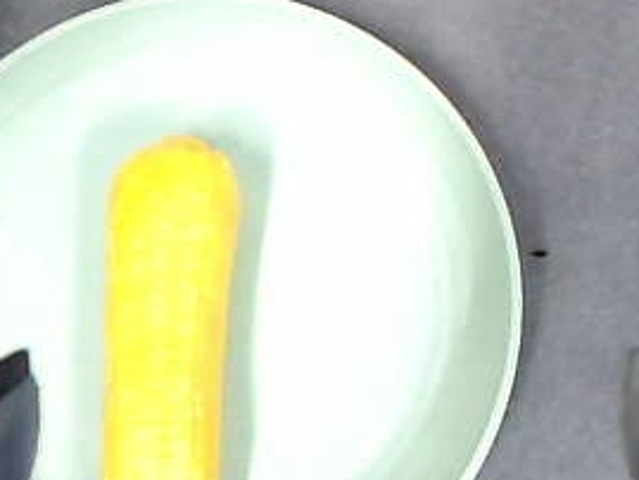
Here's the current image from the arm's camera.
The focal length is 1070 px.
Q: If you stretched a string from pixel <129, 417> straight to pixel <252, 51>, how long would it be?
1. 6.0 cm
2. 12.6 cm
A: 2.
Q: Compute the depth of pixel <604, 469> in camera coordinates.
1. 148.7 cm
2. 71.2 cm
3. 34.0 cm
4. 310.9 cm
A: 3.
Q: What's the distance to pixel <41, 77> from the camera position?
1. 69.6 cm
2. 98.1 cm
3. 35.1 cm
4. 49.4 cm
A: 3.
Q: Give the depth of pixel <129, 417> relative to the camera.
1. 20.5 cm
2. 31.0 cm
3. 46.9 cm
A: 2.
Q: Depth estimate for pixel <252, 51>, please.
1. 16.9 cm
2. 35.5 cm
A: 2.
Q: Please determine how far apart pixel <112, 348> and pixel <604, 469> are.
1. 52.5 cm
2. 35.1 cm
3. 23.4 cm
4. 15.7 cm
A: 4.
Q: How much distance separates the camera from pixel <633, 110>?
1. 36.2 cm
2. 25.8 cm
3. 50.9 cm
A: 1.
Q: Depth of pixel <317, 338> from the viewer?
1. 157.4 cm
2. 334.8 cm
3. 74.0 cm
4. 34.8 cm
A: 4.
